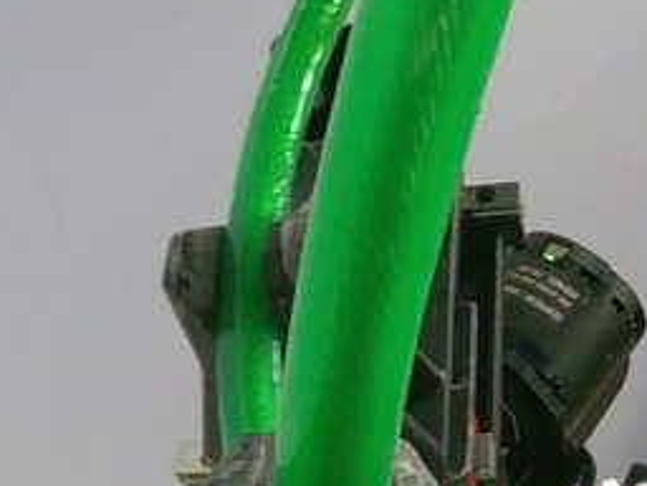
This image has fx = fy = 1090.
which nearer the spot at pixel column 529, row 320 or the spot at pixel column 51, row 325	the spot at pixel column 529, row 320
the spot at pixel column 438, row 84/the spot at pixel column 319, row 6 closer to camera	the spot at pixel column 438, row 84
sensor-to-spot at pixel column 104, row 451 distance	738 mm
the spot at pixel column 94, row 13 depth from viewpoint	683 mm
the spot at pixel column 587, row 368 distance from viewpoint	356 mm
true distance the spot at pixel column 587, row 368 to the spot at pixel column 529, row 320	27 mm
line length the spot at pixel column 104, row 451 to the spot at pixel column 51, row 325	96 mm
